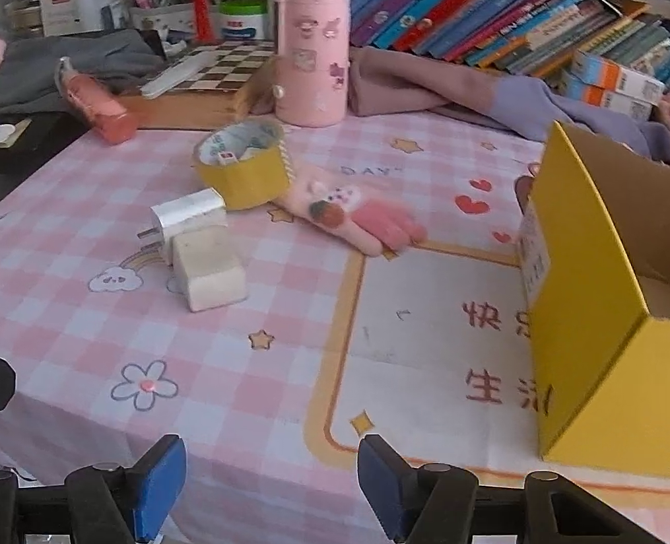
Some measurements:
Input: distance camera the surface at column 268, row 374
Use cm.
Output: ~28.5cm.
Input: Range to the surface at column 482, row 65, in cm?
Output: ~71.3cm.
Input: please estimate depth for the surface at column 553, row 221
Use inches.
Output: ~12.5in.
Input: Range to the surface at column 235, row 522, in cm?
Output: ~27.7cm.
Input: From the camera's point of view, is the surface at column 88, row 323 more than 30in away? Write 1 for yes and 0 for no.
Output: 0
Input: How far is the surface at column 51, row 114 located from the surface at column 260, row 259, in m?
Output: ~0.406m.
